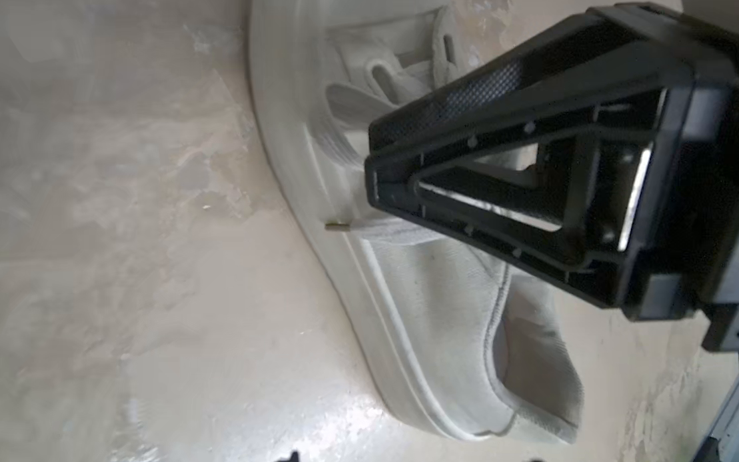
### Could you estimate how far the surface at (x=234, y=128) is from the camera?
That's 19.8cm.

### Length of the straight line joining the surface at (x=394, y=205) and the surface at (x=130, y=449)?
~13.5cm

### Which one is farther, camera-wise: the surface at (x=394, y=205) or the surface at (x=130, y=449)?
The surface at (x=130, y=449) is further.

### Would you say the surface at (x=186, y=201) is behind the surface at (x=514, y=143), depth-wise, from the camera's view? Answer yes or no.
Yes

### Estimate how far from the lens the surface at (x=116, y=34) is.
The surface at (x=116, y=34) sits about 17.3cm away.

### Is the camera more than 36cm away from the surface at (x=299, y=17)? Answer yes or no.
No

